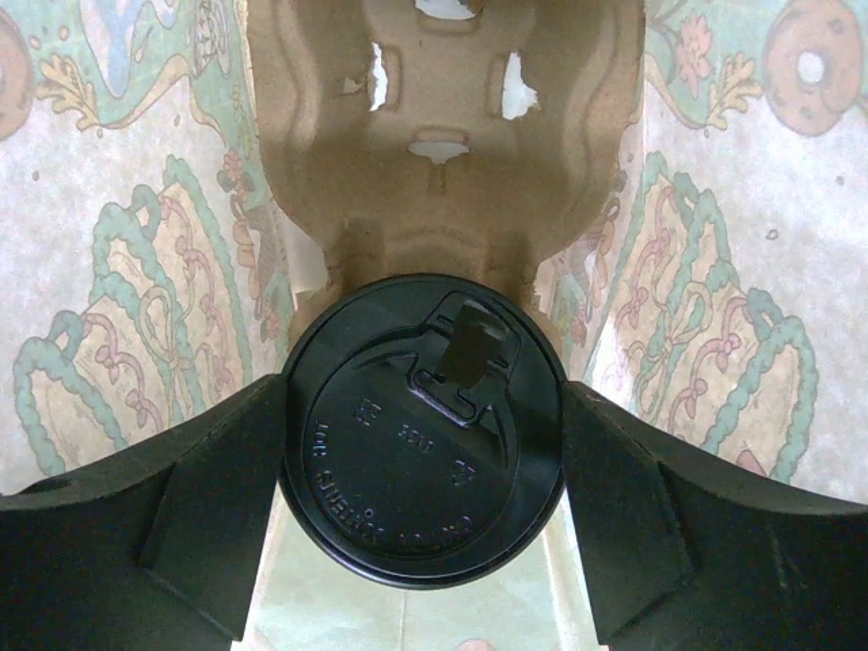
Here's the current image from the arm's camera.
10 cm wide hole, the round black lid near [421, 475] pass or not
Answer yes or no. yes
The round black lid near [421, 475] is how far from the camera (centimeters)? 14.1
